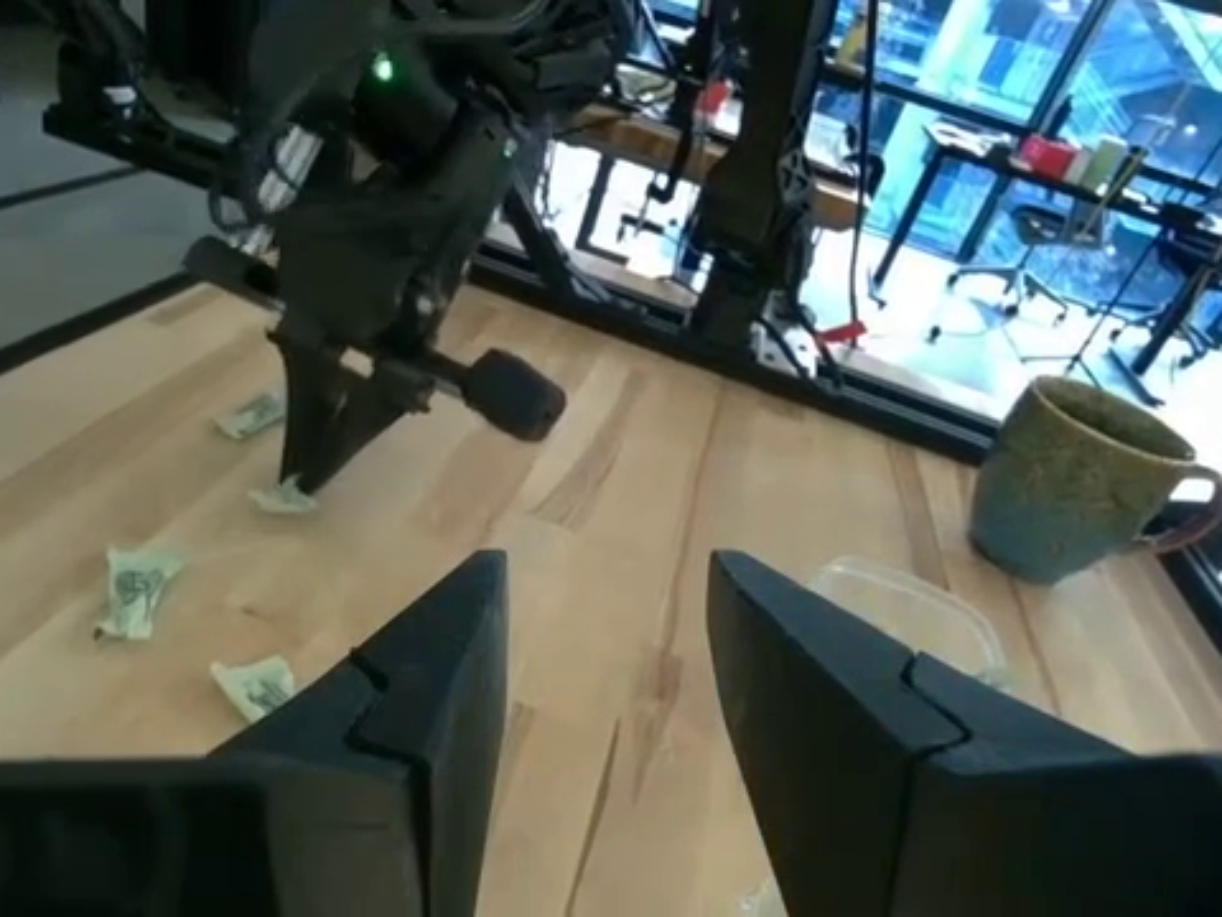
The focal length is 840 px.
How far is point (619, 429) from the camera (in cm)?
56.8
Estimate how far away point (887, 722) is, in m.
0.07
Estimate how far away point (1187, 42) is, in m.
3.52
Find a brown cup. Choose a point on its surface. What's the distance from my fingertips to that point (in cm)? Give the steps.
Where the fingertips would meet: at (627, 596), depth: about 10.9 cm
Brown cup: at (1088, 467), depth: about 48.2 cm
Forward = object depth - fingertip depth = 48.2 - 10.9 = 37.3 cm
Right of the fingertips: about 30.6 cm
Down from the fingertips: about -1.1 cm
Distance = sqrt(forward^2 + right^2 + down^2) = sqrt(37.3^2 + 30.6^2 + (-1.1)^2) = 48.3 cm
